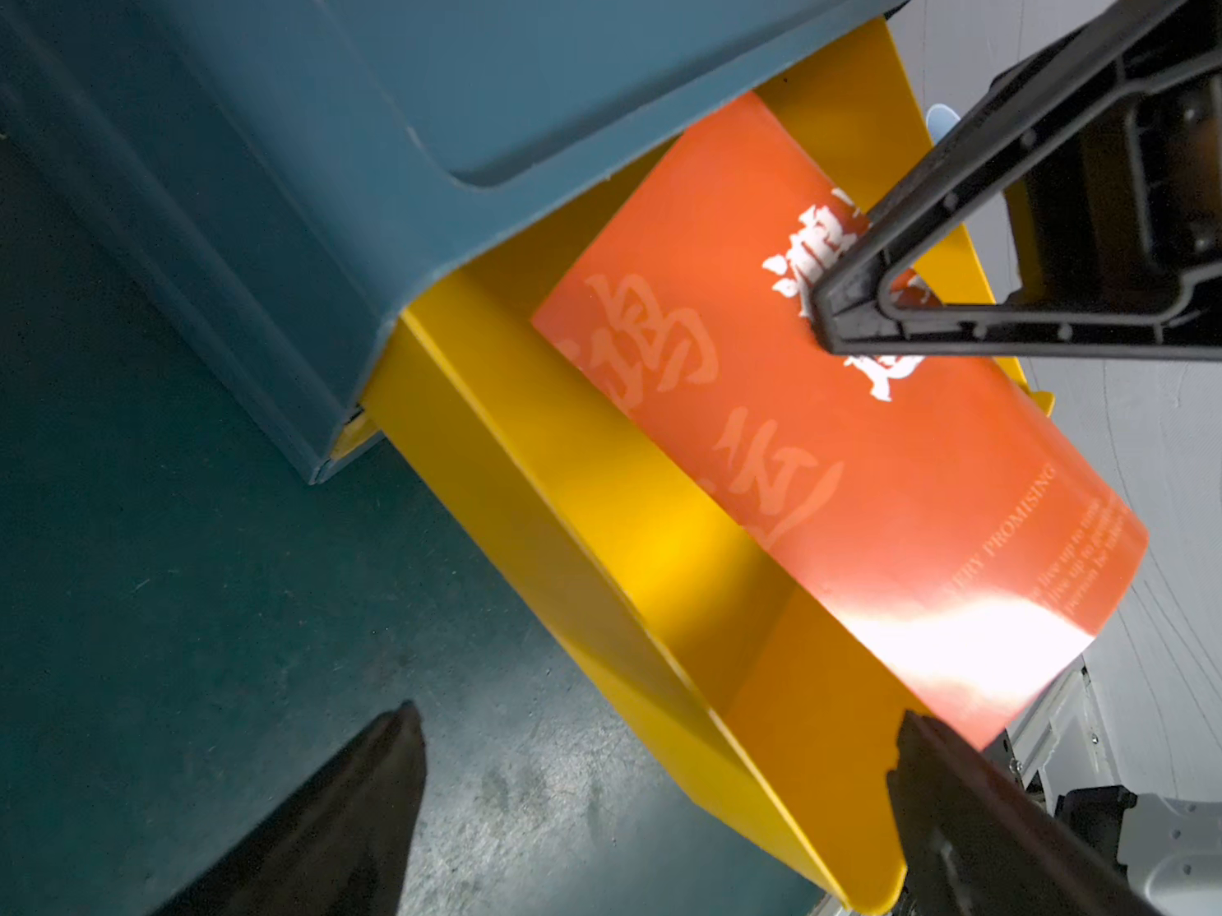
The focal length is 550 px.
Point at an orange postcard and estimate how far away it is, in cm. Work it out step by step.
Location: (896, 474)
Endpoints: (631, 197), (1088, 641)
Span in pixels = sqrt((1088 - 631)^2 + (641 - 197)^2) = 637 px
Actual span ≈ 12.8 cm
Distance from the camera = focal length * actual span / span in pixels = 550 * 12.8 / 637 = 11.1 cm
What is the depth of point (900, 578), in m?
0.115
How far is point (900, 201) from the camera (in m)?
0.106
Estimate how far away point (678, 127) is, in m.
0.098
